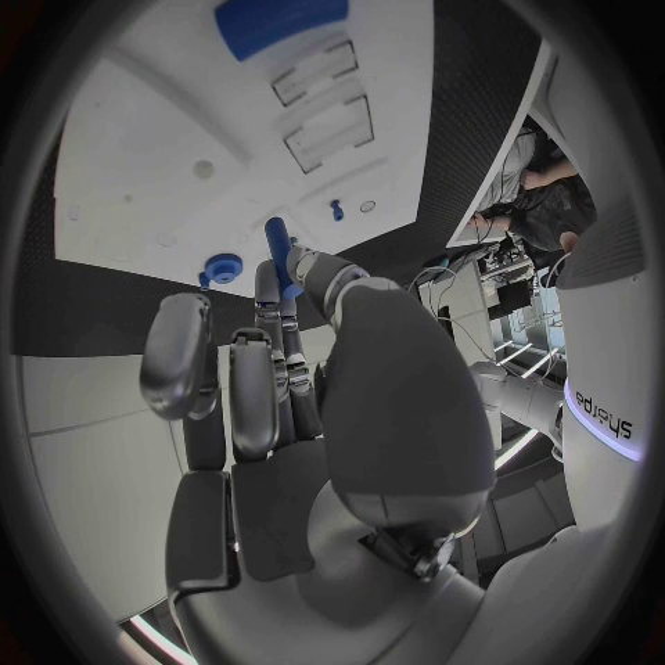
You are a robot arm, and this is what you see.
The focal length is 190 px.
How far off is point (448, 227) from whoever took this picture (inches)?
It's roughly 14.4 in from the lens.

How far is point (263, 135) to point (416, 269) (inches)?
Looks like 26.1 in.

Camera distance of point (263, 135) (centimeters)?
Maybe 11.3 cm.

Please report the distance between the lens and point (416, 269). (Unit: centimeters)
Close to 65.0 cm.

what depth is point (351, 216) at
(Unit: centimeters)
I'd say 24.8 cm.

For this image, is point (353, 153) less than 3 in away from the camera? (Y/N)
N

